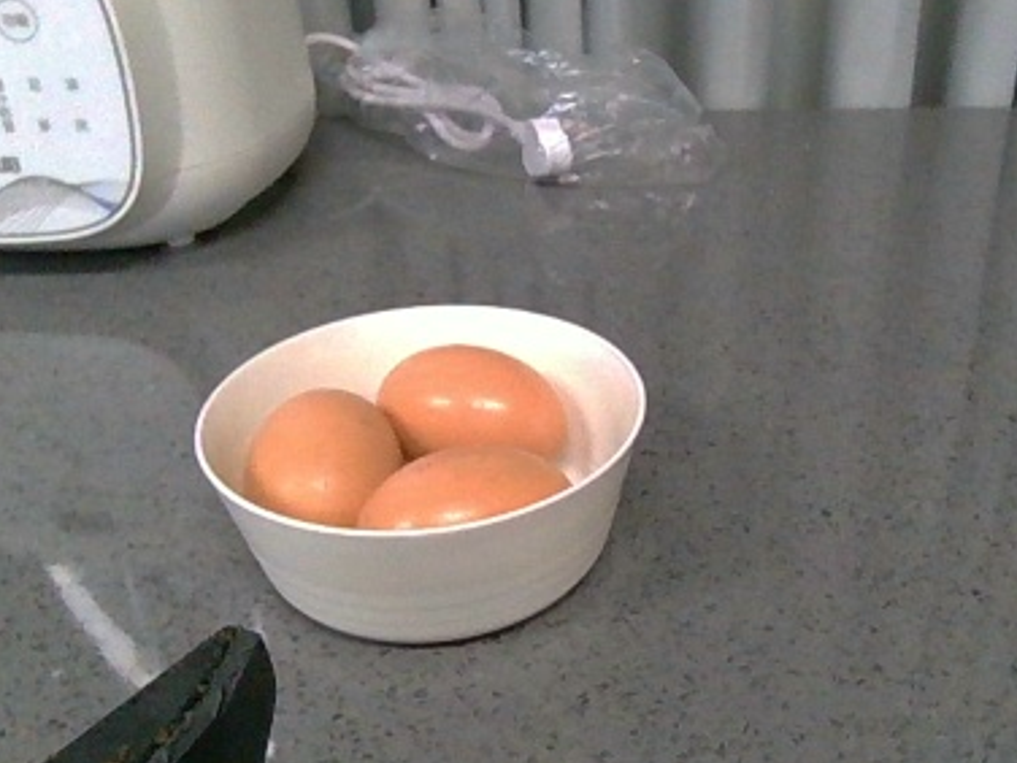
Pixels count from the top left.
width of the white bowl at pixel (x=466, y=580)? About 10.5 cm
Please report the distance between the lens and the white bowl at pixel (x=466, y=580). About 25.6 cm
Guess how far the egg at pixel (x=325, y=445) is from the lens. About 28.2 cm
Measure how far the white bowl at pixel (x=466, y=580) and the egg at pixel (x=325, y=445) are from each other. About 5.7 cm
